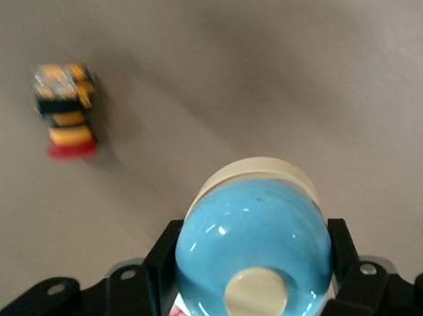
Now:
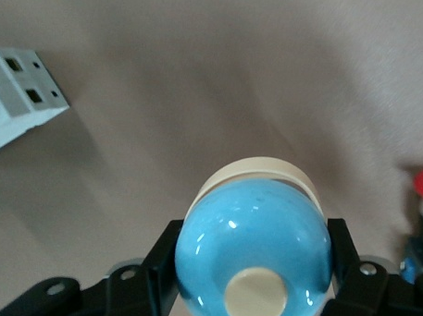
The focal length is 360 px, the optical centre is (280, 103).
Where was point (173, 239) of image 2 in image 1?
on the gripper
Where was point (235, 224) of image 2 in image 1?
moved
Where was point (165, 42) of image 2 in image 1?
hidden
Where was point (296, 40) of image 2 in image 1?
[377, 196]
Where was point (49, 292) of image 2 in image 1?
on the gripper
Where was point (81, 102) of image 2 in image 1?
hidden
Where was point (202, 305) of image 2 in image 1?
moved
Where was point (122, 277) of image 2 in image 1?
on the gripper
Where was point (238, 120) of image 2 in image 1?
hidden
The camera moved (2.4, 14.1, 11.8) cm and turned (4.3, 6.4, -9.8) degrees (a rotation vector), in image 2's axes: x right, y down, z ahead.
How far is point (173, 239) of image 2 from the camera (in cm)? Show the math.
Same point in image 1: it moves with the camera, so can't triangulate
Estimated depth ≈ 13.6 cm
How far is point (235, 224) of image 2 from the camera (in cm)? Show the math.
Same point in image 1: it moved, so can't triangulate
Estimated depth ≈ 11.8 cm
